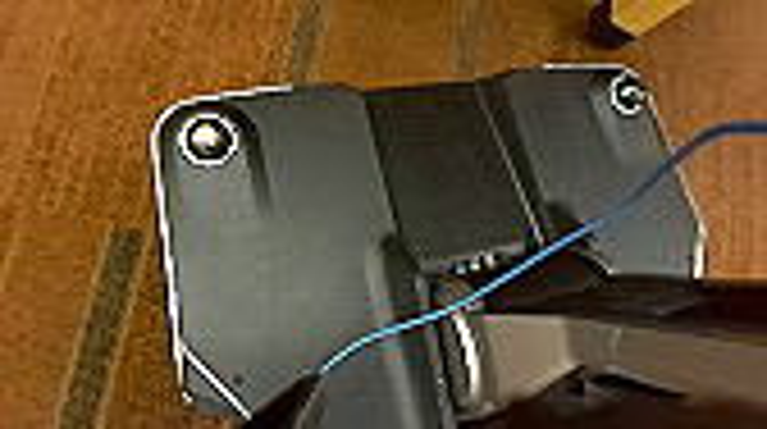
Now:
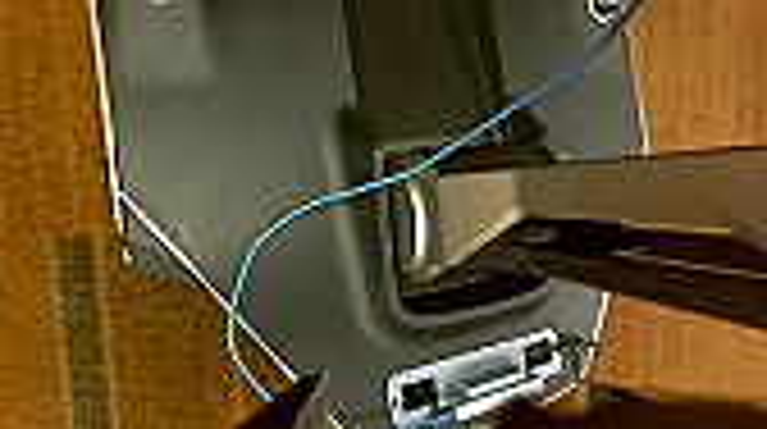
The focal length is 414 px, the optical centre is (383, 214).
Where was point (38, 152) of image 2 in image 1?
[129, 151]
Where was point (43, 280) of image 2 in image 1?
[90, 262]
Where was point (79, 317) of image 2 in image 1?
[107, 305]
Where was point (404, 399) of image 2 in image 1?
out of view
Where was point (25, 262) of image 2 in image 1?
[81, 241]
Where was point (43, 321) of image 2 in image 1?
[74, 300]
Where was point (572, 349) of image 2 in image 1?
out of view
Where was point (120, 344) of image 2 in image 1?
[132, 342]
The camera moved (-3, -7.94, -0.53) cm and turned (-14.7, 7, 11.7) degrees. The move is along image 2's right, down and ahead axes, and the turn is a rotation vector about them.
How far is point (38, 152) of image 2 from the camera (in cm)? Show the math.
Match in image 1: (129, 151)
Lens distortion: small
With the camera's turn undone = (129, 151) rotated by (14.7, -7, -11.7) degrees = (13, 94)
Parallax in y = 94 - 152 = -58 px
Pixels from centre = 94 - 214 = -120 px
Depth = (focal length × move down - pixels from centre × move ahead) / parallax = (414 × (-7.94) - (-120) × (-0.53)) / (-58) = (-3287.16 - 63.6) / (-58) = -3350.76 / (-58) = 57.8 cm
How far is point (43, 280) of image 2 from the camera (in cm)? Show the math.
Match in image 1: (90, 262)
Lens distortion: small
With the camera's turn undone = (90, 262) rotated by (14.7, -7, -11.7) degrees = (19, 224)
Parallax in y = 224 - 280 = -56 px
Pixels from centre = 224 - 214 = 10 px
Depth = (focal length × move down - pixels from centre × move ahead) / parallax = (414 × (-7.94) - 10 × (-0.53)) / (-56) = (-3287.16 - (-5.3)) / (-56) = -3281.86 / (-56) = 58.6 cm
